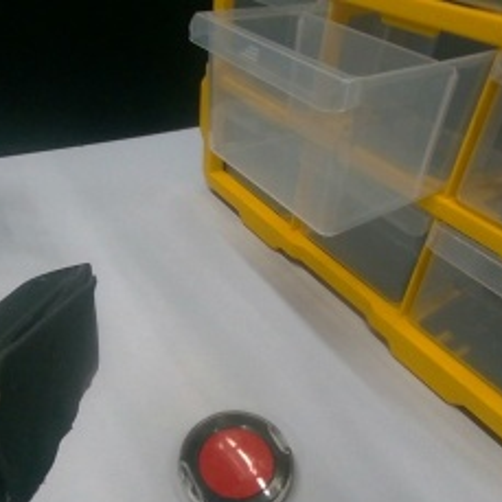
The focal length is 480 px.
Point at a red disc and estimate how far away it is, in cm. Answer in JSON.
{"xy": [235, 457], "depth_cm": 25.6}
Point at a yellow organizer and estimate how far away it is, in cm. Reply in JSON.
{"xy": [481, 246], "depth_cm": 26.3}
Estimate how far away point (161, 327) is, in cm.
33.9
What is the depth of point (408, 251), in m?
0.313
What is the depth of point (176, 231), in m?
0.433
